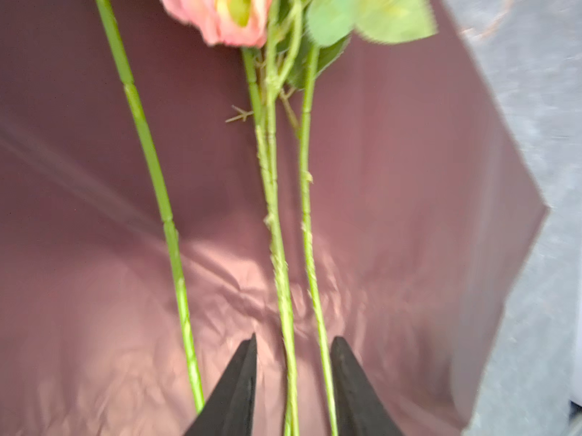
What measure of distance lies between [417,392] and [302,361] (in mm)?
140

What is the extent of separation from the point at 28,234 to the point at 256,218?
0.108 m

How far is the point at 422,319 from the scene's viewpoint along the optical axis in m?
0.231

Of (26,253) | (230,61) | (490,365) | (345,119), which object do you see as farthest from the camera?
(490,365)

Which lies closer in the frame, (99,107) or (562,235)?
(99,107)

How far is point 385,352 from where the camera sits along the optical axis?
0.215 meters

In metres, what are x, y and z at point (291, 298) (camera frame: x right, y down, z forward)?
(0.000, 0.052, 0.171)

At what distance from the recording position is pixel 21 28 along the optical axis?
4.01 inches

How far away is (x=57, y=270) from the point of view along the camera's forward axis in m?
0.115

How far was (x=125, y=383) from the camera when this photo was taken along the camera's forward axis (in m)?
0.133

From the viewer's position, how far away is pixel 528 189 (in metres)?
0.288

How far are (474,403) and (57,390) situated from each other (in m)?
0.380

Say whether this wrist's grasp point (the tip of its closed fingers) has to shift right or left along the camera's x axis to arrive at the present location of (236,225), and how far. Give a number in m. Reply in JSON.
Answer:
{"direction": "left", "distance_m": 0.031}

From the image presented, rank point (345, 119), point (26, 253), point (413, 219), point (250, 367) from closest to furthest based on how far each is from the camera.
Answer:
point (250, 367)
point (26, 253)
point (345, 119)
point (413, 219)

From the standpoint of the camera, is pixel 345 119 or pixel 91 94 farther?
pixel 345 119

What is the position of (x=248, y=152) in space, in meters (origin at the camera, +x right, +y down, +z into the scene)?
(-0.026, -0.037, 0.148)

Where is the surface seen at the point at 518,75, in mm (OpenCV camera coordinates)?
(238, -140, 258)

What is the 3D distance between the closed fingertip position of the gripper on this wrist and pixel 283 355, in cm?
8.8

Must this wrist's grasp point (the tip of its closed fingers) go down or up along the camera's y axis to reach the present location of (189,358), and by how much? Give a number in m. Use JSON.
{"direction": "down", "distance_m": 0.028}

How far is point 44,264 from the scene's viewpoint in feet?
0.371

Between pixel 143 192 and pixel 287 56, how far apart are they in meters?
0.098

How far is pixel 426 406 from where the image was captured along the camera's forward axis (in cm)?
24.7

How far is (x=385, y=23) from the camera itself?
138mm

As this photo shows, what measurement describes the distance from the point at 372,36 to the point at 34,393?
247mm

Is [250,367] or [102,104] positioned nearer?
[250,367]

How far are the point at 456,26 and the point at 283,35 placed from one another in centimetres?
19.2

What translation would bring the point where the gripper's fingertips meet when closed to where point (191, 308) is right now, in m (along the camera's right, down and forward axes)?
(-0.056, 0.000, 0.048)
